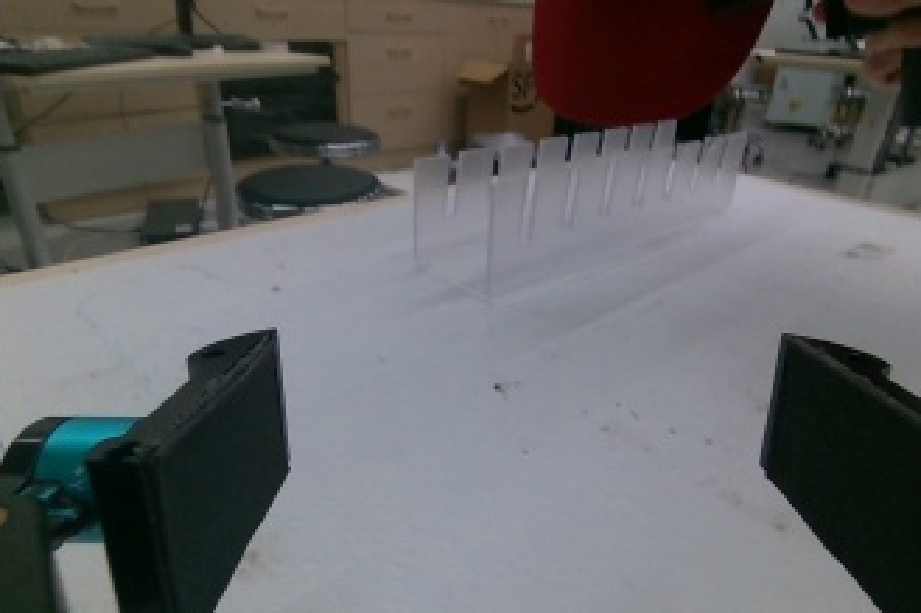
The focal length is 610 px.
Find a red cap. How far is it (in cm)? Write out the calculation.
Pixel: (639, 60)
Edge pixels: (533, 62), (743, 62)
Size in pixels = 743 − 533 = 210 px
True size ≈ 12.6 cm
Distance = focal length × true size ÷ size in pixels = 610 × 12.6 ÷ 210 = 36.6 cm
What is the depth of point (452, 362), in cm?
28.5
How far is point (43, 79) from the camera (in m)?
1.085
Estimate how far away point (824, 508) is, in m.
0.087
